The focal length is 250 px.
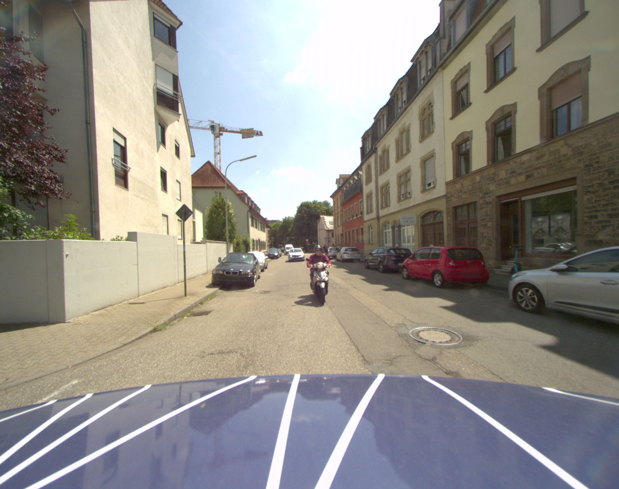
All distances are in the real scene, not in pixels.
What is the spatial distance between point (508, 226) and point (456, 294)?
17.0 feet

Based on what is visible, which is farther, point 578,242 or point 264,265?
point 264,265

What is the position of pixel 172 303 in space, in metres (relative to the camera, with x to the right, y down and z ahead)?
(-4.16, 1.77, 7.24)

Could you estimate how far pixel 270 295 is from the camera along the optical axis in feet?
28.8

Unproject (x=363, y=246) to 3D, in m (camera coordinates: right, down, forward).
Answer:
(6.51, 0.24, 31.10)

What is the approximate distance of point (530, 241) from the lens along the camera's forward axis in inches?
407

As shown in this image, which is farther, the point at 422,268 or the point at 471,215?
the point at 471,215

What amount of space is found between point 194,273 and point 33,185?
7.09m

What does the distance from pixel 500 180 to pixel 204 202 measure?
30.4 metres

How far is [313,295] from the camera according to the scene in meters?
7.41

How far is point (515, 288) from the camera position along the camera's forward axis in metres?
5.77

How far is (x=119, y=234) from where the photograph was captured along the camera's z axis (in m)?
9.38

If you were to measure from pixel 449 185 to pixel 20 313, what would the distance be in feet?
56.1

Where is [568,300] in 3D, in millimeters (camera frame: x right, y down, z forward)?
(4688, 1025, 4751)

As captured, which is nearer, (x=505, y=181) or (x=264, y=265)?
(x=505, y=181)

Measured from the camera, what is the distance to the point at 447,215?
1446 cm

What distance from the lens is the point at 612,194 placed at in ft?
24.2

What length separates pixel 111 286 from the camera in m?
6.25

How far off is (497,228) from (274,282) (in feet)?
33.6

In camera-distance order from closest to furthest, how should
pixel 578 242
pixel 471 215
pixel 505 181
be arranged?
1. pixel 578 242
2. pixel 505 181
3. pixel 471 215

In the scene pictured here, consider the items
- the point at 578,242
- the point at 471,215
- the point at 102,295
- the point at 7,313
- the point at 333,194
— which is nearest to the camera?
the point at 7,313

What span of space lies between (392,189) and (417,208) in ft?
15.8

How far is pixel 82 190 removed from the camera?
8.02m
